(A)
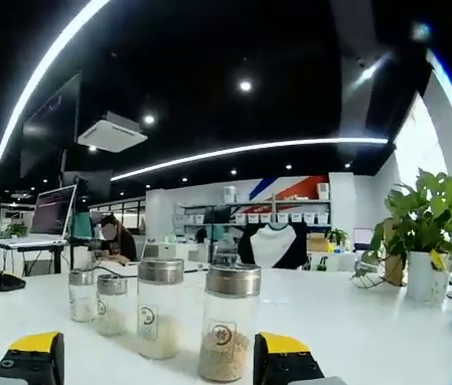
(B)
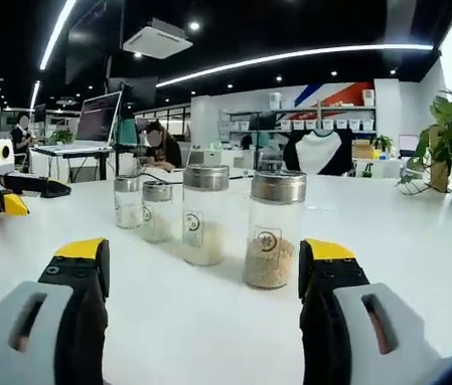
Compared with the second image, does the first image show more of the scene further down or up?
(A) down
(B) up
(B) up
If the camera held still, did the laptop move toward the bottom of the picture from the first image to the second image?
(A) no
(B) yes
(A) no
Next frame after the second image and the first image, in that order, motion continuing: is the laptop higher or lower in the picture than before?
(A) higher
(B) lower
(B) lower
